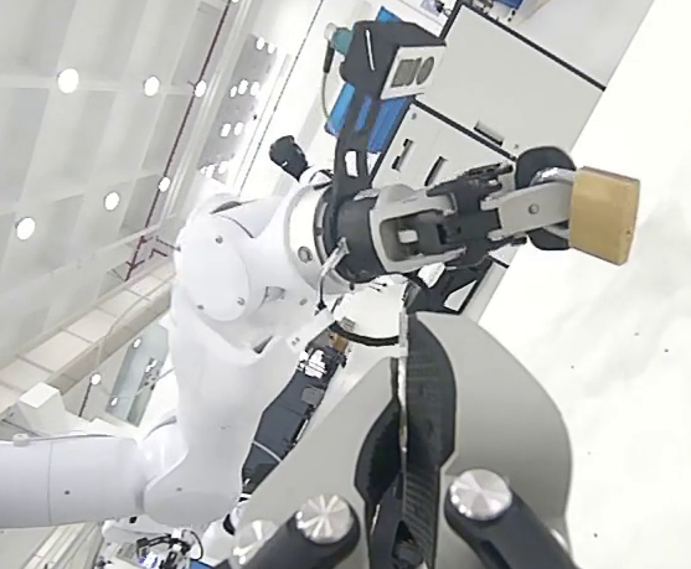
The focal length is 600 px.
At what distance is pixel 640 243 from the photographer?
0.39 m

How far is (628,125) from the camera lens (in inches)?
20.35

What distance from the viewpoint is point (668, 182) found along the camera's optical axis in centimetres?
39.7

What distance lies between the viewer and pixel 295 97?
646.5 cm

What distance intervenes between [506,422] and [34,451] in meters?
0.62

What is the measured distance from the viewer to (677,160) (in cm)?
39.8

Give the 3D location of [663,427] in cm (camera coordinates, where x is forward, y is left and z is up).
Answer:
(27.9, -16.0, -6.9)

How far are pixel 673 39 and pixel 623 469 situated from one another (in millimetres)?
392

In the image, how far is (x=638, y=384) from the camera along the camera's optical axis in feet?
1.04

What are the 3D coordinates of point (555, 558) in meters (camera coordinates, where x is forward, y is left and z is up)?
(0.074, -0.029, -0.036)

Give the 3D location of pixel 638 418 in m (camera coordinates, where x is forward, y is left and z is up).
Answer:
(0.302, -0.159, -0.070)

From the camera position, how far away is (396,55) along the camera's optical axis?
0.34m

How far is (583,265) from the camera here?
1.547 feet

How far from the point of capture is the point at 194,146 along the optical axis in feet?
21.20
